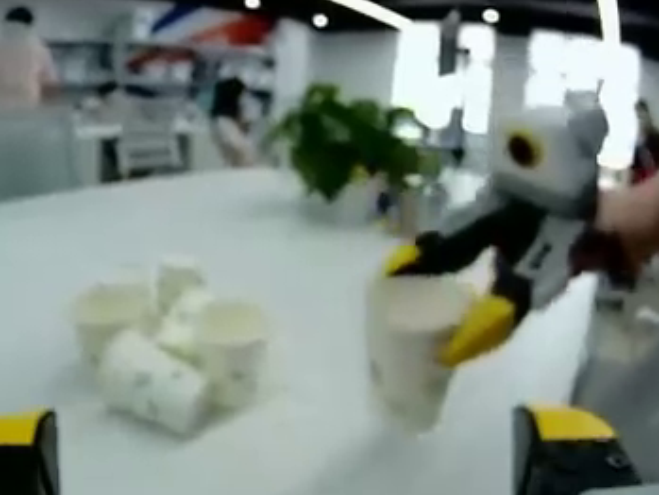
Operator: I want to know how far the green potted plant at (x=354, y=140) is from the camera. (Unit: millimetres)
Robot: roughly 792 mm
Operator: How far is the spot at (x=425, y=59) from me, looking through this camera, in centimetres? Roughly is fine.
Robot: roughly 552 cm
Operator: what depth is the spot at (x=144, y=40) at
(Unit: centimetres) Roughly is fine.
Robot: roughly 449 cm
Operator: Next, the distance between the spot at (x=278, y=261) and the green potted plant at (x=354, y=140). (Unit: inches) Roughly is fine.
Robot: roughly 12 in
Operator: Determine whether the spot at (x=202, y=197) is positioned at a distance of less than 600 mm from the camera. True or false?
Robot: false
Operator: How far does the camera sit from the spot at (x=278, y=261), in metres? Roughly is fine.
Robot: roughly 0.67 m
